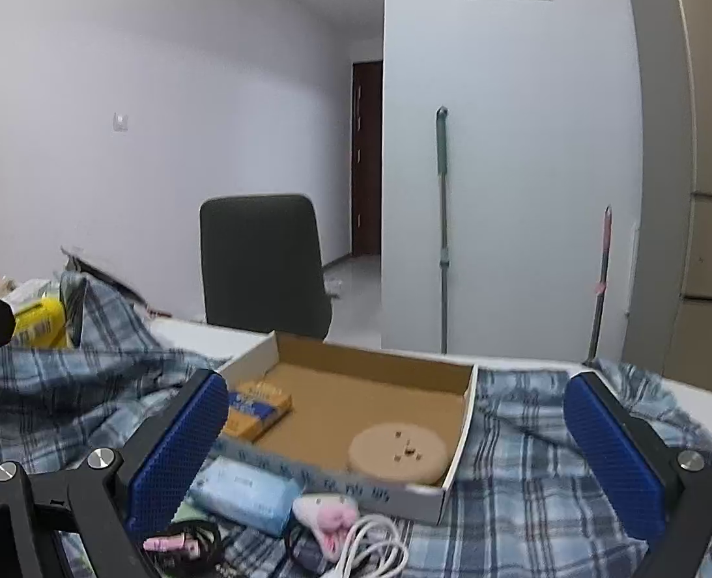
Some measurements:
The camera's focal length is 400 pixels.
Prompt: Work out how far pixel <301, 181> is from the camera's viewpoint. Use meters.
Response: 3.38 m

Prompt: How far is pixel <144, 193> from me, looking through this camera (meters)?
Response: 1.87 m

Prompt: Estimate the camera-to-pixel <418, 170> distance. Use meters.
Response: 1.40 m

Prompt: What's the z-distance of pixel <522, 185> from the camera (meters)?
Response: 1.27 m

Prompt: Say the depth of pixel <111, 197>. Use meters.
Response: 1.67 m

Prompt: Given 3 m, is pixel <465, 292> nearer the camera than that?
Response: yes

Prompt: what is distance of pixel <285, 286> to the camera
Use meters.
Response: 1.21 m

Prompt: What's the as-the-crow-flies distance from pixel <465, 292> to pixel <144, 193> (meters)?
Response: 1.67 m

